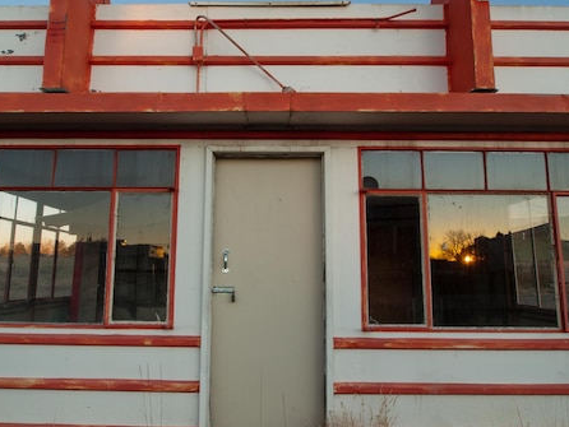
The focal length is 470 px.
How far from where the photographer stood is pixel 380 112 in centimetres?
447

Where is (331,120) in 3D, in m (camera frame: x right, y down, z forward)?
(0.46, -0.93, 4.69)

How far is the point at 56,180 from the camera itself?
15.8 feet

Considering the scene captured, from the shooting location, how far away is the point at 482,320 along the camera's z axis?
4742 mm

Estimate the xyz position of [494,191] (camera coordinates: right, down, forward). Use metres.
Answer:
(2.16, -0.23, 4.92)

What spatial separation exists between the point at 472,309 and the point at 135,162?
373 cm

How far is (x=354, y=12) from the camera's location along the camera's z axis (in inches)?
209

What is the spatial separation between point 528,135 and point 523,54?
0.95m

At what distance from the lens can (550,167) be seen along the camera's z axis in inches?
195

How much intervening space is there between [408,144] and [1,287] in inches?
174

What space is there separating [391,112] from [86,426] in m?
4.12

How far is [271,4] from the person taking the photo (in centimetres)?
530

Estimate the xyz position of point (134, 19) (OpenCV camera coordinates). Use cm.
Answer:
(-169, -218, 522)

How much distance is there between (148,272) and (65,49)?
2413mm

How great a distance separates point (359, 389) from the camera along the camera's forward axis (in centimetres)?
451

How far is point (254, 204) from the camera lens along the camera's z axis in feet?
16.0

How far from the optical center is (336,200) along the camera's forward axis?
481 cm

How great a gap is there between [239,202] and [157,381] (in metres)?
1.92
